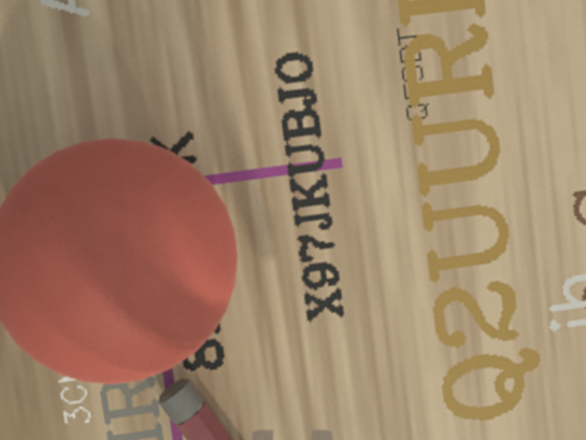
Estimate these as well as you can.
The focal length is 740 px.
Query: the ball at <111, 260> or the surface at <10, 379> nearer to camera
Answer in a sentence.
Result: Comparing how far the ball at <111, 260> and the surface at <10, 379> are from the camera, the nearer is the ball at <111, 260>.
Query: What distance separates the ball at <111, 260> from the surface at <149, 71>? Answer in a sentence.
Result: distance from the ball at <111, 260> to the surface at <149, 71> is roughly 7.1 cm
Query: For my depth test, please say which of the surface at <253, 88> and the surface at <34, 186> is the farther object. Answer in a sentence.
Result: Given the surface at <253, 88> and the surface at <34, 186>, the farther one from the lens is the surface at <253, 88>.
